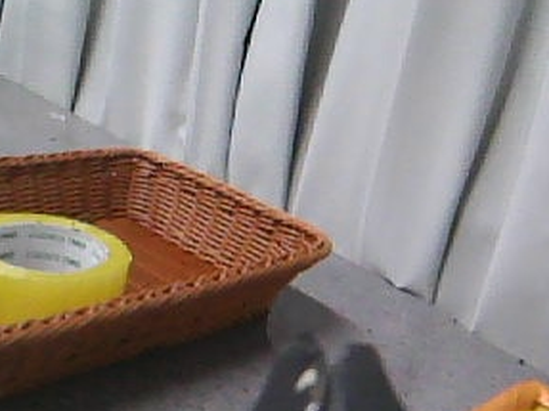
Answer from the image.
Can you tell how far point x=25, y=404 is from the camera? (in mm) It's roughly 552 millimetres from the lens.
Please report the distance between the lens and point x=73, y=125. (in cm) I'd say 108.8 centimetres.
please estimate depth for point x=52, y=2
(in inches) About 44.5 inches.
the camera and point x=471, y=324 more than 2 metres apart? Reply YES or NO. NO
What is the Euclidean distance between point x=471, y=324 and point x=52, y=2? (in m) 0.651 metres or so.
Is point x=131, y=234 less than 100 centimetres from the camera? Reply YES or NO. YES
